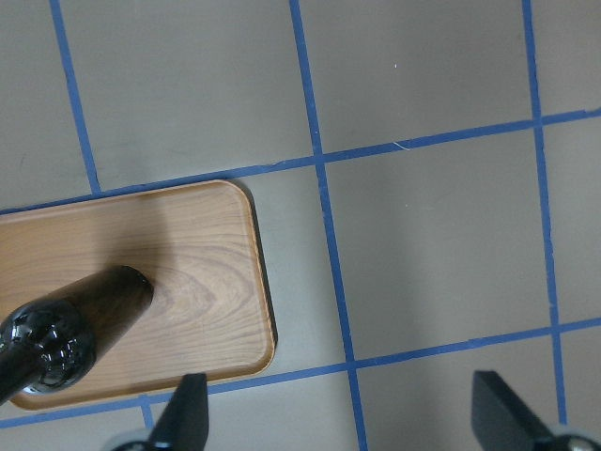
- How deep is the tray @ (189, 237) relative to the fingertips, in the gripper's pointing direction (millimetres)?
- 320 millimetres or so.
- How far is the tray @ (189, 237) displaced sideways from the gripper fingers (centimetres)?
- That's 13.8 centimetres left.
